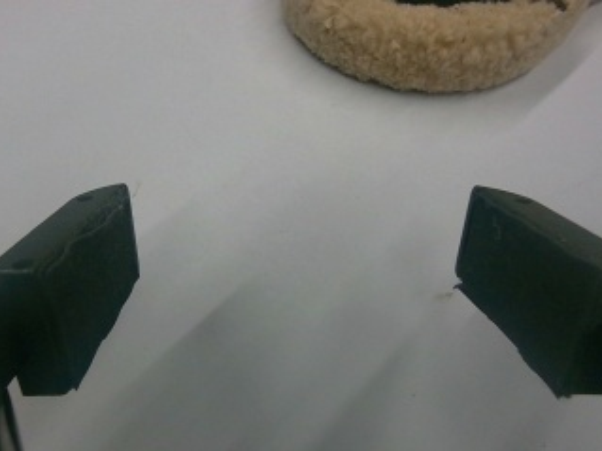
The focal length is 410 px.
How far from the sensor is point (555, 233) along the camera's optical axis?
7.7cm

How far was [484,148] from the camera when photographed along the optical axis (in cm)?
15.7

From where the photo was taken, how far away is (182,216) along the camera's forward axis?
0.135m

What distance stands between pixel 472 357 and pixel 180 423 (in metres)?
0.079

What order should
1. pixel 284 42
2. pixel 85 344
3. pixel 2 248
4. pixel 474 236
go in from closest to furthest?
pixel 85 344 → pixel 474 236 → pixel 2 248 → pixel 284 42

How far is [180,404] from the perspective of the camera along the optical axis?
0.103m

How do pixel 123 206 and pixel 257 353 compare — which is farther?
pixel 257 353

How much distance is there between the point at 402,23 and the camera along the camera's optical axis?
0.155 meters

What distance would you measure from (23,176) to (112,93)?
0.167ft

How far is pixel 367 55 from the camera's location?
16.3 cm

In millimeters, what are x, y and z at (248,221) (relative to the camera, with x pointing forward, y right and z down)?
(135, -18, -1)

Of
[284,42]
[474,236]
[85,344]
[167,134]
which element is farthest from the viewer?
[284,42]

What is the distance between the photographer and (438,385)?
4.29 inches

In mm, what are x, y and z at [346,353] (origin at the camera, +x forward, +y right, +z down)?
(112, 12, 35)

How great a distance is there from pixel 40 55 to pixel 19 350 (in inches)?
6.78

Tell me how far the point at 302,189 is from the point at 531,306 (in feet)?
0.266

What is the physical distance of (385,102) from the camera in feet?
0.556

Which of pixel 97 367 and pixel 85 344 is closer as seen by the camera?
pixel 85 344

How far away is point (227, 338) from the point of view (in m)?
0.113

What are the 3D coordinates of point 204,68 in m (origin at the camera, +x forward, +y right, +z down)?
(0.179, -0.043, -0.069)

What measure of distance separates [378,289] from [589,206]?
81mm

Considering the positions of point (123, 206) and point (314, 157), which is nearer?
point (123, 206)

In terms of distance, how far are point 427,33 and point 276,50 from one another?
68 millimetres
